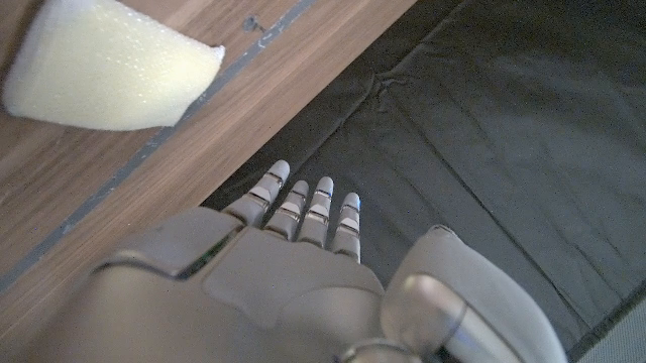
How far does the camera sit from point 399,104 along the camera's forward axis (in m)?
0.44

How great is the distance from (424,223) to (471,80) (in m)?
0.28

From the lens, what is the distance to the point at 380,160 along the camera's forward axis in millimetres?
447

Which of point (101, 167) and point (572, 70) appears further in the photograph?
point (572, 70)

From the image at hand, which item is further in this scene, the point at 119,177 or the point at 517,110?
the point at 517,110

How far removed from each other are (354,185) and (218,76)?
30.2 cm

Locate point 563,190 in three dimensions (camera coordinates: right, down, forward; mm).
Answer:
(482, 1, 457)

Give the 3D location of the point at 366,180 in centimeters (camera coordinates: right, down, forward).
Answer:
(8.0, -1.6, 45.0)

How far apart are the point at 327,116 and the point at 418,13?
0.953ft

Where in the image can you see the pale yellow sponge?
[111, 66]

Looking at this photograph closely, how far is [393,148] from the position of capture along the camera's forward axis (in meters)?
0.45

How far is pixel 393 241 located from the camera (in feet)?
1.51

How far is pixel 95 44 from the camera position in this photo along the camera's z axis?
104 mm

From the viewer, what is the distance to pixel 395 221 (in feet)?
1.49

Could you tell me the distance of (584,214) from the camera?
0.46 meters

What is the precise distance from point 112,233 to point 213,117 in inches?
7.67

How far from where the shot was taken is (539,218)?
1.511ft
